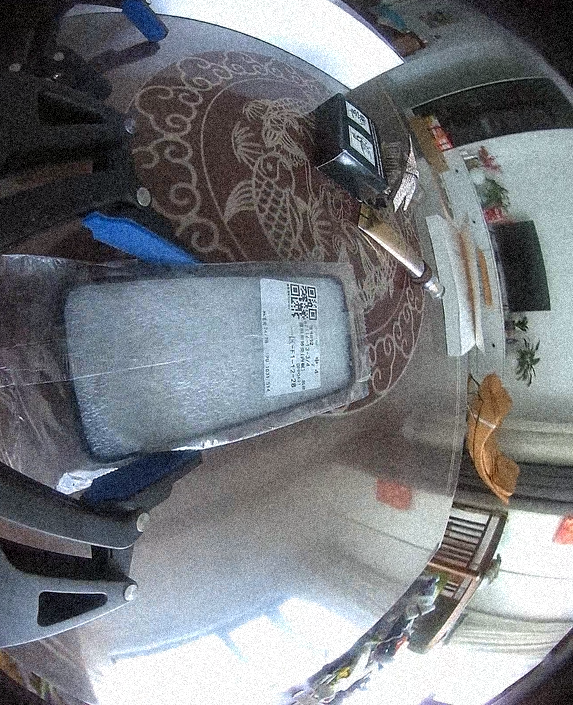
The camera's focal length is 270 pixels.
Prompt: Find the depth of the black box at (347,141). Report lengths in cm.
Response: approximately 15.3 cm

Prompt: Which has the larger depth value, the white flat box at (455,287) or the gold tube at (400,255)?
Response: the white flat box

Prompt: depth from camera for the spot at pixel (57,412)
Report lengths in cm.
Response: approximately 7.5 cm

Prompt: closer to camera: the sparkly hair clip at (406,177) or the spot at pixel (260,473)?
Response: the spot at pixel (260,473)

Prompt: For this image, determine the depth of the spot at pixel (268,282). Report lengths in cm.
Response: approximately 12.1 cm

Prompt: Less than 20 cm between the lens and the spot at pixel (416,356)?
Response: no

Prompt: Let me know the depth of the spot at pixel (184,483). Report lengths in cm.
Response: approximately 12.2 cm

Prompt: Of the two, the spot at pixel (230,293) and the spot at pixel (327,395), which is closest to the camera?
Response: the spot at pixel (230,293)

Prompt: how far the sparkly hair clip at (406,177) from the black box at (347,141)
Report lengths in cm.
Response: approximately 6.9 cm

